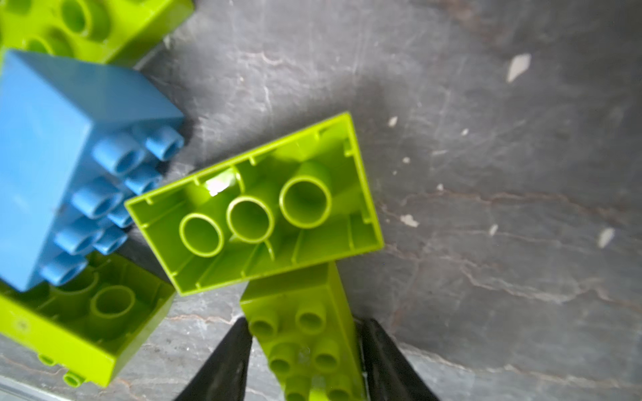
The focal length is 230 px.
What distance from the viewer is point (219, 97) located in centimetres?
7.1

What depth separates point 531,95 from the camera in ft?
0.197

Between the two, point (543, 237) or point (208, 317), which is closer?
point (543, 237)

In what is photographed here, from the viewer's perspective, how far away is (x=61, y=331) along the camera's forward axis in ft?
0.237

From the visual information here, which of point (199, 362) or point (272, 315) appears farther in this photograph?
point (199, 362)

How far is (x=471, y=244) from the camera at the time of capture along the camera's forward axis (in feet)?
0.252

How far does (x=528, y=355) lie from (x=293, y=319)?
0.097m

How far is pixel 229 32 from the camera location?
0.065m

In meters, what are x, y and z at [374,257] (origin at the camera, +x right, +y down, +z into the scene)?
(0.025, 0.020, 0.084)

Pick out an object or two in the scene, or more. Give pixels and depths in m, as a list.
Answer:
- lime green brick (305,346): 0.075 m

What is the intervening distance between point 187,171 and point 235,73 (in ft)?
0.121

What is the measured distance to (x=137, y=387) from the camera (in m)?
0.136

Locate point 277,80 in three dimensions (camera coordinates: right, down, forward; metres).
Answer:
(-0.009, -0.034, 0.067)

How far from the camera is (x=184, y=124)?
7.6cm

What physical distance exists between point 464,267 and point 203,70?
0.353 feet

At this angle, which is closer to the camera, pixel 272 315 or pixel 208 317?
pixel 272 315

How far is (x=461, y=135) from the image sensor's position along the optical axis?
66 millimetres

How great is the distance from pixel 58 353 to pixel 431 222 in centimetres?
13.5
